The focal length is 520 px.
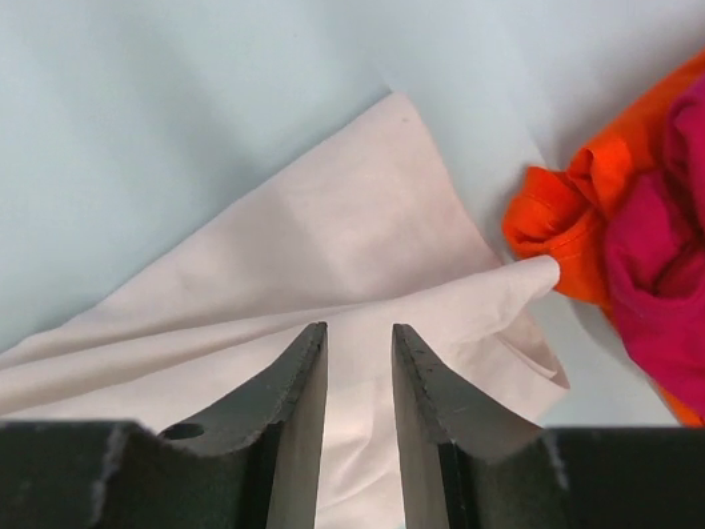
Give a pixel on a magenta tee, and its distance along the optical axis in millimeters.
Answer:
(704, 220), 207 millimeters

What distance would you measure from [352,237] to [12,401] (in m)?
0.19

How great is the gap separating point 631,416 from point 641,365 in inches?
2.06

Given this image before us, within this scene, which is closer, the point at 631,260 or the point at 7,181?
the point at 631,260

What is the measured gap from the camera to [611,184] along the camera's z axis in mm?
224

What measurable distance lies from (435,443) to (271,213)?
205mm

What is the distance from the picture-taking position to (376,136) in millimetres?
255

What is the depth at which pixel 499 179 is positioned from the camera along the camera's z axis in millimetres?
257

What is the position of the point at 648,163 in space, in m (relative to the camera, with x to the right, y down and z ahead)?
(0.130, -0.044, 0.225)

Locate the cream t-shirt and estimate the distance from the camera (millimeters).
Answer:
(331,260), 262 millimeters

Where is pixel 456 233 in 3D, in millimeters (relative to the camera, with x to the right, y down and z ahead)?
(52, -15, 261)

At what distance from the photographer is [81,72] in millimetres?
253

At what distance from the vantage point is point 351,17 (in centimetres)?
24.8

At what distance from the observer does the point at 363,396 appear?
0.27 meters

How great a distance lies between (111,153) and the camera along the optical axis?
0.26 metres

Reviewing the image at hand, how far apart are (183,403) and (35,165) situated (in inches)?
5.44

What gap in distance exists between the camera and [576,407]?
10.81 inches

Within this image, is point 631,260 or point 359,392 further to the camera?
point 359,392

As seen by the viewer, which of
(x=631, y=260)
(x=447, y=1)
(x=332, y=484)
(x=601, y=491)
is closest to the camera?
(x=601, y=491)

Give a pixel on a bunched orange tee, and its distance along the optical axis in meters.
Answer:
[557,213], 0.241 meters
